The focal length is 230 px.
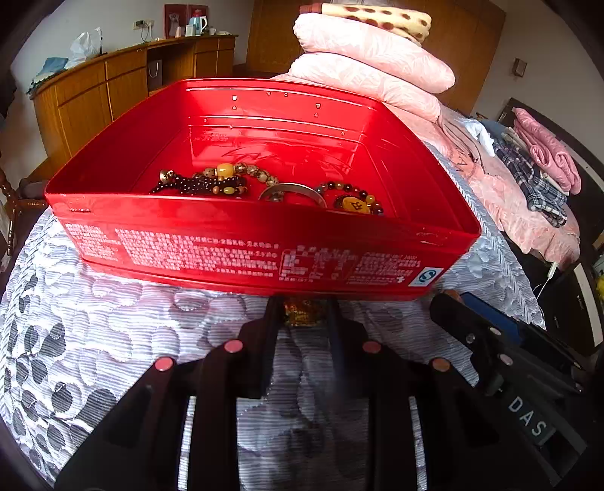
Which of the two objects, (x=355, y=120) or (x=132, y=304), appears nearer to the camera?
(x=132, y=304)

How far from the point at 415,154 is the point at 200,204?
16.6 centimetres

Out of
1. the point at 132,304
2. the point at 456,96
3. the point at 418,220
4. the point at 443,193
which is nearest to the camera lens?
the point at 132,304

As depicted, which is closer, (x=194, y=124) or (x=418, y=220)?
(x=418, y=220)

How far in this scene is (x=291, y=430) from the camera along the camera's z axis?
0.274 ft

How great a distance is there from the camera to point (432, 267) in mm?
110

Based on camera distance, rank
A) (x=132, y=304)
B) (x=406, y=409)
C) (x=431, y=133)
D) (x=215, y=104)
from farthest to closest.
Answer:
(x=431, y=133) → (x=215, y=104) → (x=132, y=304) → (x=406, y=409)

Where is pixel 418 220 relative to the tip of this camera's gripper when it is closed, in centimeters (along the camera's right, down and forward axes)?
(8.6, -5.6, 2.8)

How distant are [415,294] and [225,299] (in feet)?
0.377

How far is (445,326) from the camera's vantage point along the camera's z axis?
0.108 meters

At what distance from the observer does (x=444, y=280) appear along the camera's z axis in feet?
0.514

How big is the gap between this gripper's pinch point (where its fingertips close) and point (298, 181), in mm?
116

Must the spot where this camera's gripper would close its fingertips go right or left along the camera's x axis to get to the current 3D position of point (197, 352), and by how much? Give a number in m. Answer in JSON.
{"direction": "left", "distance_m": 0.053}

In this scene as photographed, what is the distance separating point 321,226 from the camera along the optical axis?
8.4 cm

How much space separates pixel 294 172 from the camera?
21.0 cm

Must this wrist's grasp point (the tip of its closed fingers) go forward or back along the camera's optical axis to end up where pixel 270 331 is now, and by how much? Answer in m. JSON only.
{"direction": "back", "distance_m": 0.041}

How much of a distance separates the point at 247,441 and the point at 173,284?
93mm

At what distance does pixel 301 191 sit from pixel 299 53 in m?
3.775

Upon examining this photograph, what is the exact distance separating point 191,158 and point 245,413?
0.222m

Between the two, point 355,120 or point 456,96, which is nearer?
point 355,120

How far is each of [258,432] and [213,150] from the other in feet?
0.801

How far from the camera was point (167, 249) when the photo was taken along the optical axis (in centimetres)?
9.2

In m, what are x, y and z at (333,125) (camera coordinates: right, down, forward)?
(0.038, -0.153, 0.259)

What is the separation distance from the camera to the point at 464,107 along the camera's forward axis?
224.8cm

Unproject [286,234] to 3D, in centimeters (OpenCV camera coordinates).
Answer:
(-0.6, -0.5, 8.8)

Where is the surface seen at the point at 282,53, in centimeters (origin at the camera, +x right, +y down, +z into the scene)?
(-31.3, -301.1, 263.9)

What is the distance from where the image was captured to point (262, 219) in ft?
0.265
